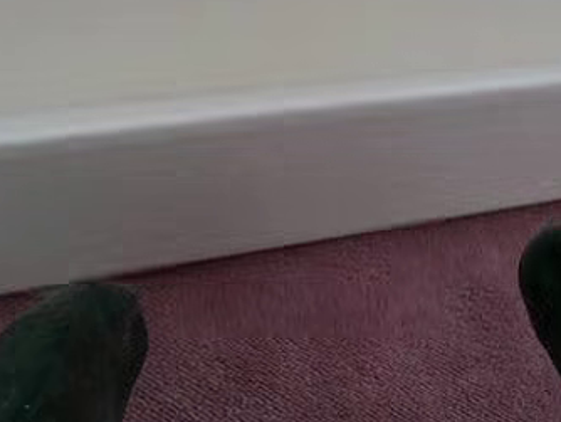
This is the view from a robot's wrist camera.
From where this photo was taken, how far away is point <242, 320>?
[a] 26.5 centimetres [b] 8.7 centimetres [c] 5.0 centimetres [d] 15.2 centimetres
[d] 15.2 centimetres
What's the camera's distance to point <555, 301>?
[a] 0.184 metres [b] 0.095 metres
[b] 0.095 metres
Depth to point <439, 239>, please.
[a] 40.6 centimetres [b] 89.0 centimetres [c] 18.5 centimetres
[c] 18.5 centimetres
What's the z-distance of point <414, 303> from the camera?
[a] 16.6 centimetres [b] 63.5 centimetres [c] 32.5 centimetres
[a] 16.6 centimetres
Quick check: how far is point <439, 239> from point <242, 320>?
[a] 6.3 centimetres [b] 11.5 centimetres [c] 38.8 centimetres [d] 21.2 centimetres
[a] 6.3 centimetres
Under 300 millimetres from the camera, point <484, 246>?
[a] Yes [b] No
[a] Yes
